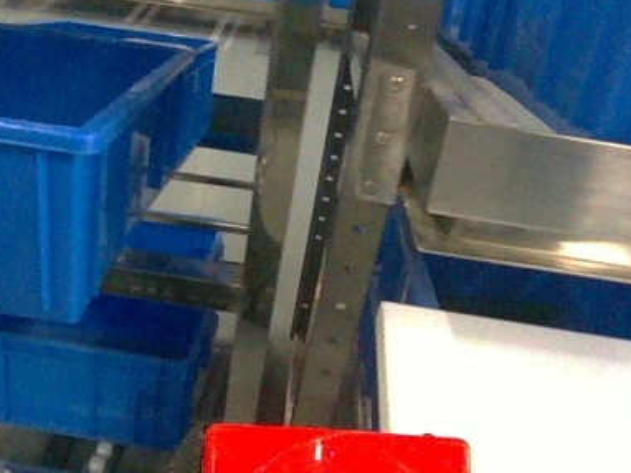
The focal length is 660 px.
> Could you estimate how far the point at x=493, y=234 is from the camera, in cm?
About 53.8 cm
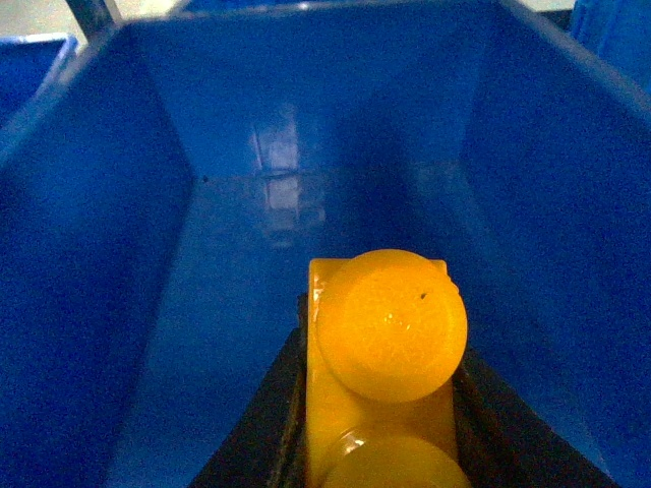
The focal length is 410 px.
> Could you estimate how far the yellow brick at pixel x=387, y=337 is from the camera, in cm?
About 6.9 cm
